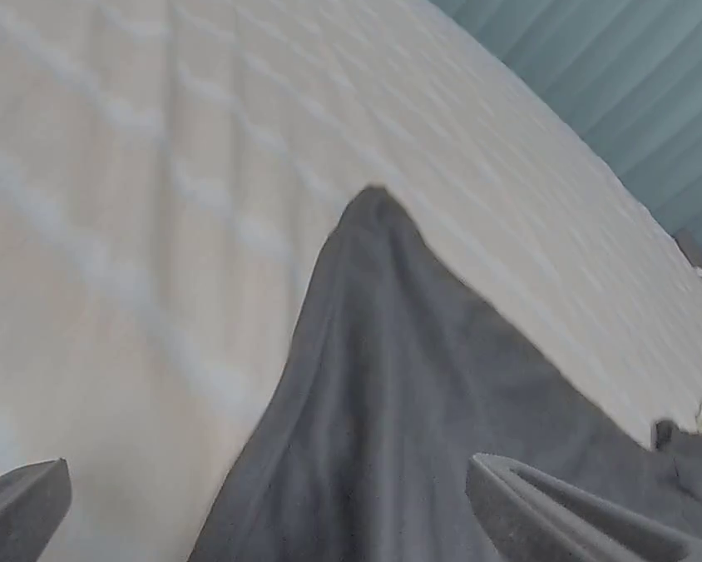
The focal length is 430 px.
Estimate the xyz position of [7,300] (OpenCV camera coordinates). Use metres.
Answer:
(-0.120, 0.009, 0.123)

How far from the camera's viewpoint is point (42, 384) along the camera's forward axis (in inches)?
4.65

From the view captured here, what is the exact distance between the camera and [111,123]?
0.621 feet

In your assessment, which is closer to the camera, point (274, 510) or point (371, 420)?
point (274, 510)

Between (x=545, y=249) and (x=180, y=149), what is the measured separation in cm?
38.1

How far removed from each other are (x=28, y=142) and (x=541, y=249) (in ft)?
1.465

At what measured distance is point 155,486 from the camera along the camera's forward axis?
4.96 inches

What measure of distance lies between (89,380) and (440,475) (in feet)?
0.513

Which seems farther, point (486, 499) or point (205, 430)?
point (205, 430)

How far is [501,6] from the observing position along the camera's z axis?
1227 millimetres

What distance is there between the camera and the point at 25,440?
107 millimetres

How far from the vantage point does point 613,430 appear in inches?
12.84

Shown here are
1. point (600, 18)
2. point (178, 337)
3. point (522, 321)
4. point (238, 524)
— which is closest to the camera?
point (238, 524)

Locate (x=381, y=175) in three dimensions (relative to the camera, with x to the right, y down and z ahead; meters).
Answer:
(0.024, -0.078, 0.320)

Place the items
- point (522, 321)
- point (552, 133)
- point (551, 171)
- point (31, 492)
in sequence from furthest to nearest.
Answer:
point (552, 133) → point (551, 171) → point (522, 321) → point (31, 492)

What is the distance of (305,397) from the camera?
0.173m

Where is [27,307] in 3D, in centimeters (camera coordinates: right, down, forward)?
(-11.4, 1.1, 12.6)

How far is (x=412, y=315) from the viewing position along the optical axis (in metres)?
0.237

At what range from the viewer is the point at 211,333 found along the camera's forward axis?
0.169 metres

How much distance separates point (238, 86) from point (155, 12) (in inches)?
3.65

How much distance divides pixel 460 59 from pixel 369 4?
210mm

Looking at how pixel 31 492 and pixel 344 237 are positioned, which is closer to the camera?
pixel 31 492

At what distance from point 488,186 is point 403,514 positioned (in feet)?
1.153
